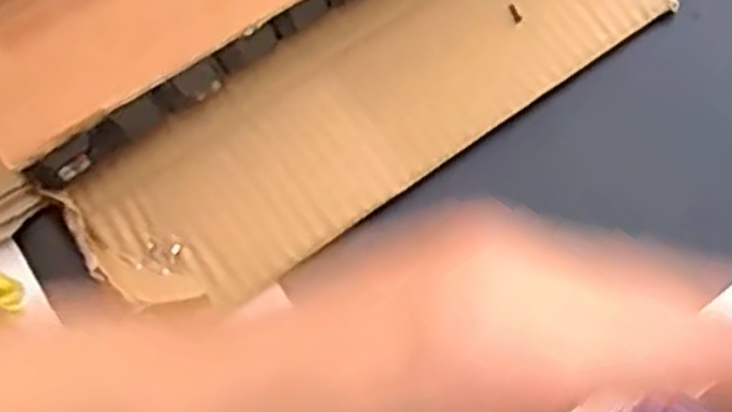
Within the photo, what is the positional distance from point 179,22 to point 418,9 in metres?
0.093

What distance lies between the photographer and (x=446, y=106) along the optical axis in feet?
1.154

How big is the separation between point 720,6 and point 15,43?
280 mm

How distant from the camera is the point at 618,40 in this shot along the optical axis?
1.173ft

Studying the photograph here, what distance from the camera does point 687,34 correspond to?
359mm

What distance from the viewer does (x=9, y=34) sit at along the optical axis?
0.351 metres

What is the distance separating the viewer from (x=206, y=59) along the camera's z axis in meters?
0.336

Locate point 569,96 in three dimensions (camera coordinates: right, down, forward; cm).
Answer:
(8.3, -4.5, 35.3)

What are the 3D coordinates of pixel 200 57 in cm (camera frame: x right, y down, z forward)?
(-5.8, -5.4, 33.3)

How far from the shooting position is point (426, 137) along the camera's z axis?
0.350 metres

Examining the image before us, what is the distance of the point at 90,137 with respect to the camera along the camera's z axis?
0.339 meters

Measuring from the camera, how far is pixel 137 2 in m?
0.348

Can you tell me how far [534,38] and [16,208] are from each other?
0.208 m

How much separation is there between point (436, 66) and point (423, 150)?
0.036 meters

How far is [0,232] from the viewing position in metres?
0.355

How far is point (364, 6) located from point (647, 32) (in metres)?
0.119

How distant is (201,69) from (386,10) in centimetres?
7.8

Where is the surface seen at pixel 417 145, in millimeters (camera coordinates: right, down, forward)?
(21, -24, 350)
